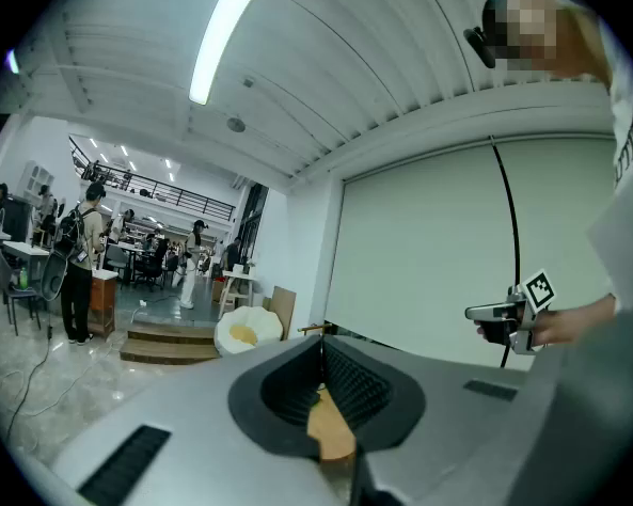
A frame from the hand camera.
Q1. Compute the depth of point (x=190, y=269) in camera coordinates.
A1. Roughly 2627mm.

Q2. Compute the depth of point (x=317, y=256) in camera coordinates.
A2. Roughly 1902mm.

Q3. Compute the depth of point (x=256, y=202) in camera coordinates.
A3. Roughly 5134mm.

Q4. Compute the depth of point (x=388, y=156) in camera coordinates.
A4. Roughly 1534mm.

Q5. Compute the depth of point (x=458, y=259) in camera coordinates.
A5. Roughly 971mm.

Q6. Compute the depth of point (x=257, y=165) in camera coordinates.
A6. Roughly 2435mm.

